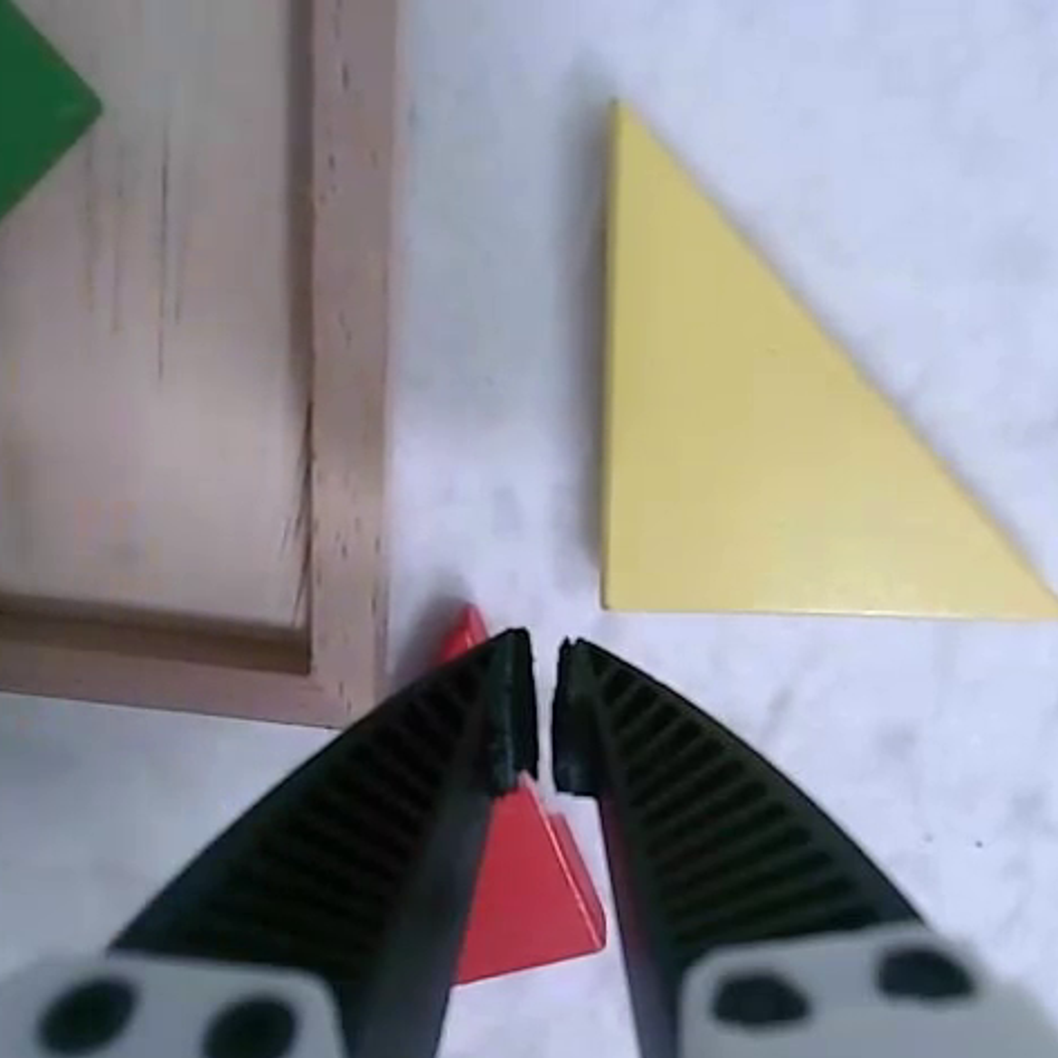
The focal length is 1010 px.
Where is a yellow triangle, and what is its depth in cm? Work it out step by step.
Pixel: (770, 486)
Edges: (604, 568), (846, 356)
Size in the image = sqrt((846 - 604)^2 + (568 - 356)^2) = 322 px
True size ≈ 4.5 cm
Depth = focal length * true size / size in the image = 1010 * 4.5 / 322 = 14.1 cm
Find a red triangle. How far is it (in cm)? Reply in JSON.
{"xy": [537, 915], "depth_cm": 17.3}
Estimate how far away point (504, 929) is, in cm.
17.5
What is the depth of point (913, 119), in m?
0.13
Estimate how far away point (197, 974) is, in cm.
7.5
